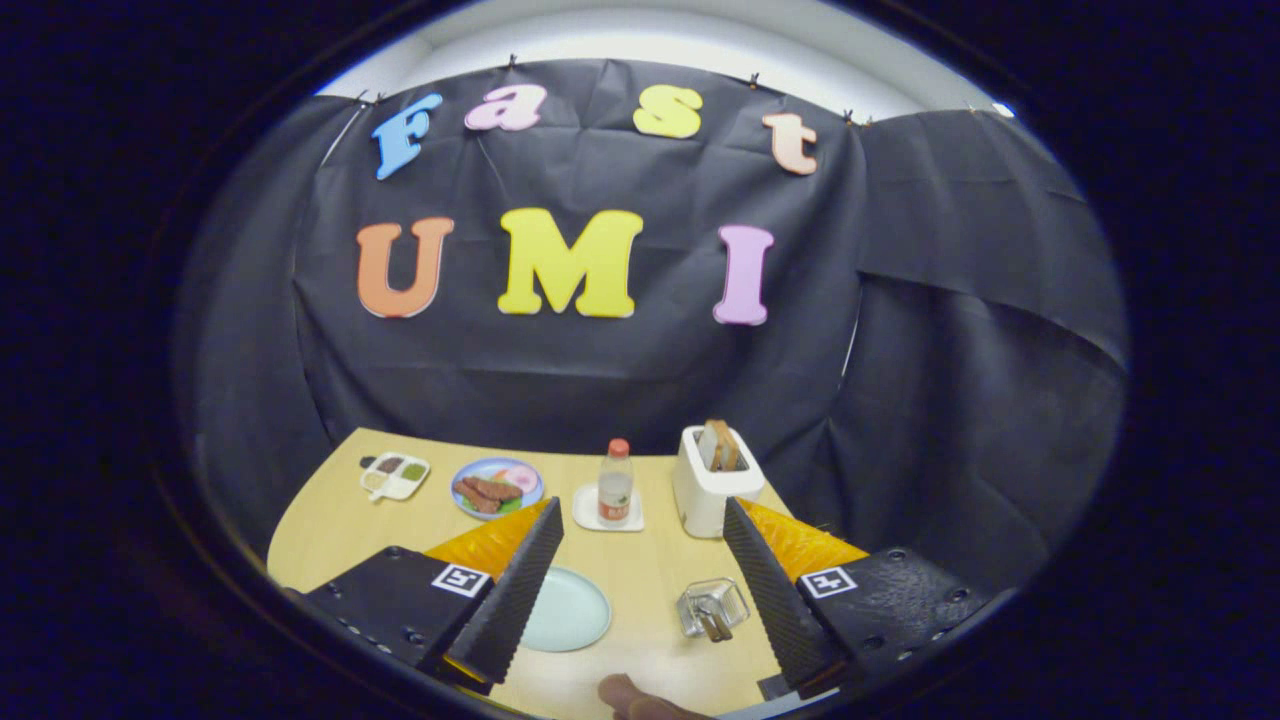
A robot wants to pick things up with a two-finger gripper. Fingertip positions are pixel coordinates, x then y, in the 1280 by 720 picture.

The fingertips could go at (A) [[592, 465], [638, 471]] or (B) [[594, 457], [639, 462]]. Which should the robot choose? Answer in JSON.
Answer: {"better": "B", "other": "misses"}

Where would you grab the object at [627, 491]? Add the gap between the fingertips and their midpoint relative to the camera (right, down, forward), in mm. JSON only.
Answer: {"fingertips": [[594, 457], [639, 461]], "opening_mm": 68, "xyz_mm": [-50, 162, 472]}

